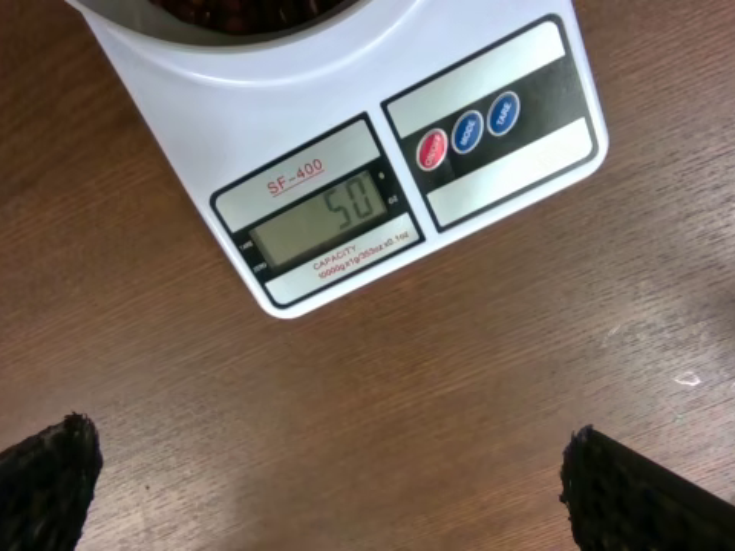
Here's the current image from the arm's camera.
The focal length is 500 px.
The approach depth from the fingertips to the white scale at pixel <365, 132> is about 118 mm.
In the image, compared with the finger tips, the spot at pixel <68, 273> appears higher.
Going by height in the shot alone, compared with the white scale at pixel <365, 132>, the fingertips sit lower.
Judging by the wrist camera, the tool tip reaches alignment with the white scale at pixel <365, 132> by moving up.
